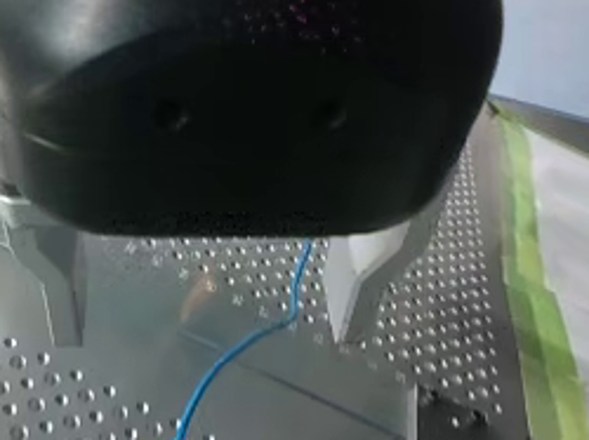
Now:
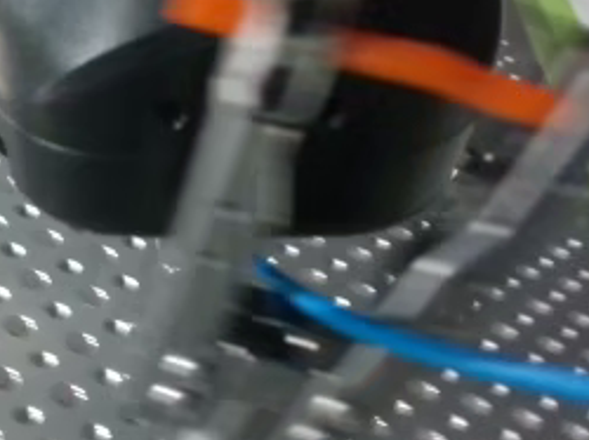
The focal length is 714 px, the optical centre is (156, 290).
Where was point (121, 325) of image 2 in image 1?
out of view
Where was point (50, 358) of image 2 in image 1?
out of view
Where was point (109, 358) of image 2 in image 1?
out of view
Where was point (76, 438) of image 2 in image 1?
out of view
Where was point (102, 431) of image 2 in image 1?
out of view
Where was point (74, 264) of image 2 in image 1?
out of view
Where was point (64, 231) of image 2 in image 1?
out of view
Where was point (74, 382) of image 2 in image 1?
out of view
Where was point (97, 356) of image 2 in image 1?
out of view
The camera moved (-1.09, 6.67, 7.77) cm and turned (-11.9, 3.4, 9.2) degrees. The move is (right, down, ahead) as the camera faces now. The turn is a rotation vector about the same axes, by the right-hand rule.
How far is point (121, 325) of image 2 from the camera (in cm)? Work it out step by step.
Same point in image 1: out of view, so can't triangulate
Depth by eye: about 23.7 cm
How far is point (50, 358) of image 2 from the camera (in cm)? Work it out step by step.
Same point in image 1: out of view, so can't triangulate
Depth by eye: about 22.3 cm
